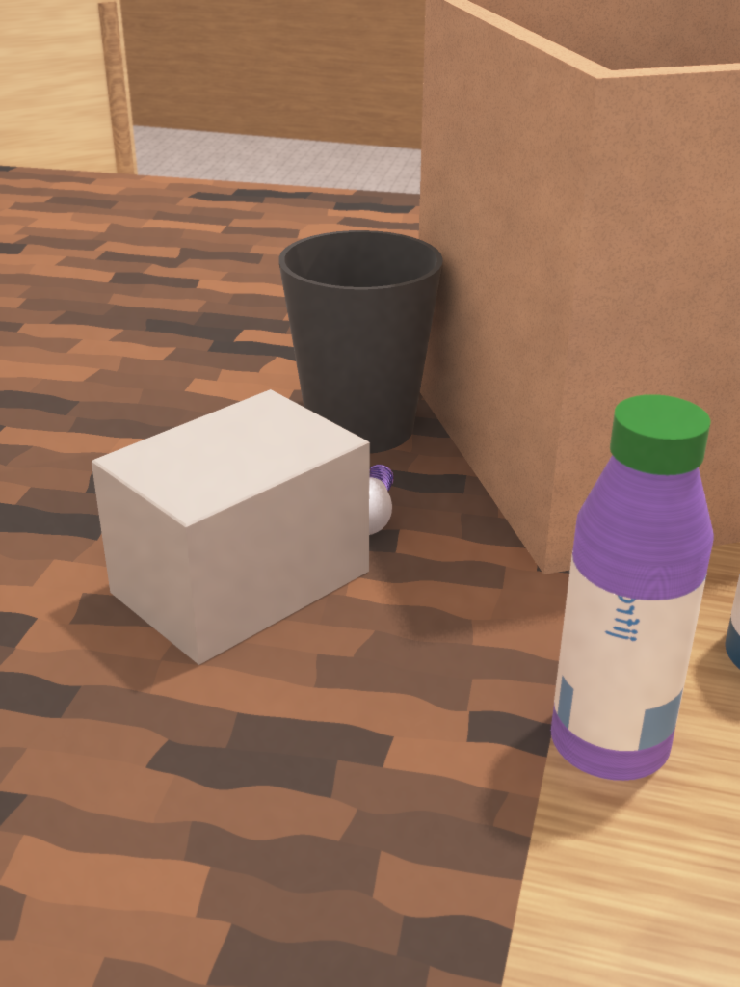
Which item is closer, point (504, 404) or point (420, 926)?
point (420, 926)

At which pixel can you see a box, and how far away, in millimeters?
[233,520], 451 millimeters

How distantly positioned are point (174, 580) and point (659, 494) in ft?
0.652

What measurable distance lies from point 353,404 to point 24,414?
198mm

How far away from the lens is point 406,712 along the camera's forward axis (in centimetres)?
44.9

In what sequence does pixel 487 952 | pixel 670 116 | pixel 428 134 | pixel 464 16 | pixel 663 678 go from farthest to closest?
pixel 428 134
pixel 464 16
pixel 670 116
pixel 663 678
pixel 487 952

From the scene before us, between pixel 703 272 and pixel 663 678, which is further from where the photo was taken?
pixel 703 272

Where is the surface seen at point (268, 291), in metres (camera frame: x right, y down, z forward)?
(-0.072, -0.144, 0.812)

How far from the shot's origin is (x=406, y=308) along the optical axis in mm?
570

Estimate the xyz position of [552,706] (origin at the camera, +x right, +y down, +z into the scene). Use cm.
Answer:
(7.2, 8.4, 45.3)

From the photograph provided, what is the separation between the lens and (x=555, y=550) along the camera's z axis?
521 mm

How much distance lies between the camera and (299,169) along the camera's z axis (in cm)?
378.0

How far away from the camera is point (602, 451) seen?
0.499 m

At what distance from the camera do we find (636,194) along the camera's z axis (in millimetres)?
438

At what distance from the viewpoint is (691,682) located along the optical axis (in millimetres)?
464

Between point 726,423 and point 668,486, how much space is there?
0.164 meters

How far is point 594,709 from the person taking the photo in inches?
15.97

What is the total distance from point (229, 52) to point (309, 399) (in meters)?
3.719
